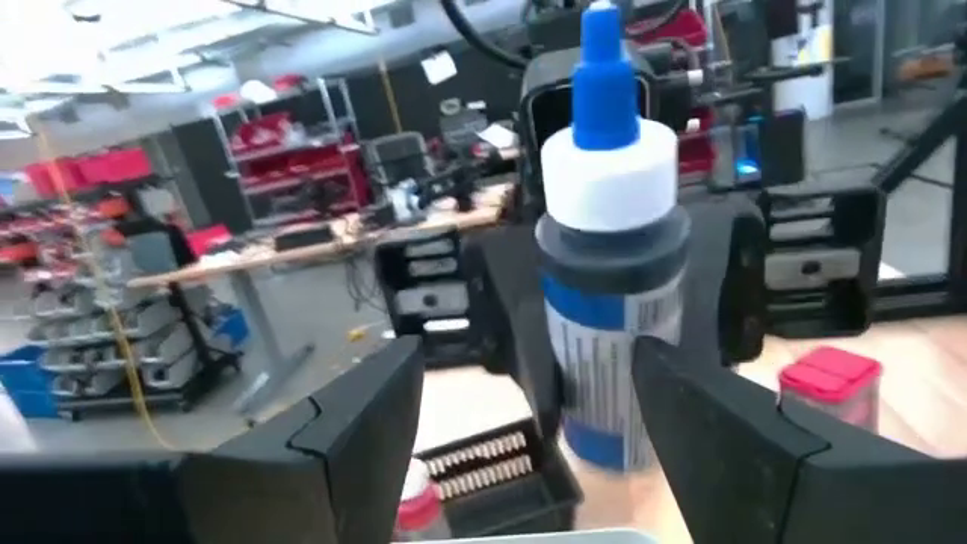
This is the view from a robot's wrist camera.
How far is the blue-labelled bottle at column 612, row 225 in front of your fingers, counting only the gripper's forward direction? around 0.008 m
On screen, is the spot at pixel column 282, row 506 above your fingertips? no
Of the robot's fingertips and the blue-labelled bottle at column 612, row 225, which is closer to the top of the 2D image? the blue-labelled bottle at column 612, row 225
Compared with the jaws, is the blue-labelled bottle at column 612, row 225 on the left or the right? right
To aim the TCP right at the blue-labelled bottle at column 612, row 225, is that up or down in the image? up
